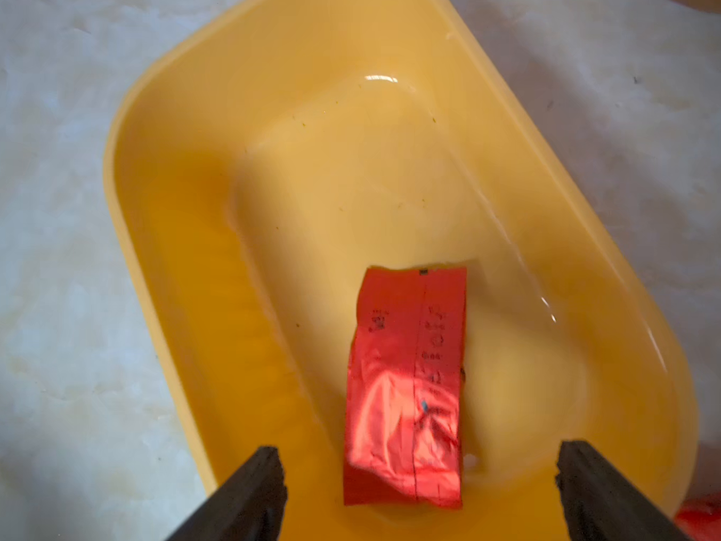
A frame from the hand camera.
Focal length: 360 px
How far does the spot at (x=240, y=91) lie from the point of view of this shot? In centimetres, please.
Answer:
20.2 centimeters
Estimate depth: the spot at (x=391, y=388). In centimetres, please.
Answer:
16.2 centimeters
Estimate how far from the lens the spot at (x=417, y=107) is. In centimetres, please.
Answer:
20.9 centimeters
Is the separation between the spot at (x=178, y=394) and the camera under 9 centimeters? Write 1 for yes and 0 for no.
Answer:
0
What's the depth of the spot at (x=221, y=267) in this frame? In centimetres, please.
Answer:
21.0 centimeters
distance camera the spot at (x=517, y=193)
In centimetres, please.
Answer:
15.3 centimeters
